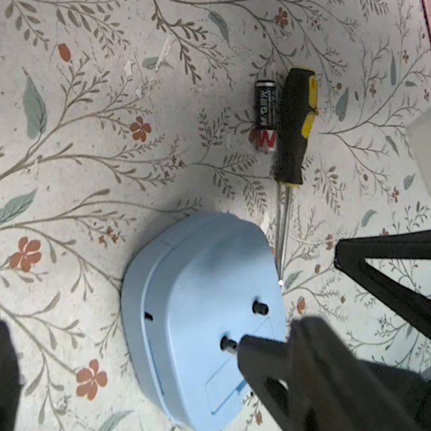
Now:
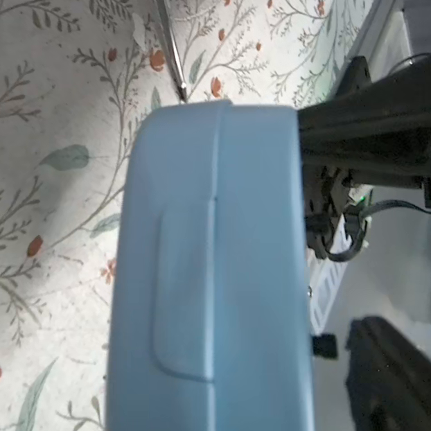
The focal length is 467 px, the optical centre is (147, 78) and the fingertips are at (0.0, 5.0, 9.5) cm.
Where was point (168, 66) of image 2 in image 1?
[275, 261]
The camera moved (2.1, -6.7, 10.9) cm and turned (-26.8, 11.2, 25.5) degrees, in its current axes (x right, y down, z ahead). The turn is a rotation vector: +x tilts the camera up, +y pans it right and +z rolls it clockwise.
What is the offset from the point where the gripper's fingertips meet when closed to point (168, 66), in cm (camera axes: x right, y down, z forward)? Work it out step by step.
Match in image 1: (275, 261)
Lens distortion: small, but non-square pixels can throw off triangulation
Depth ≈ 24.7 cm
Right of the camera = (x − centre x) × depth ÷ focal length = (168 − 147) × 24.7 ÷ 467 = 1.1 cm
Down from the camera = (y − centre y) × depth ÷ focal length = (66 − 78) × 24.7 ÷ 467 = -0.6 cm
Offset = (right, down, depth) − fingertips = (1.1, -0.6, 24.7) − (0.0, 5.0, 9.5) = (1.1, -5.6, 15.2) cm
Would the fingertips close on that exact spot? no
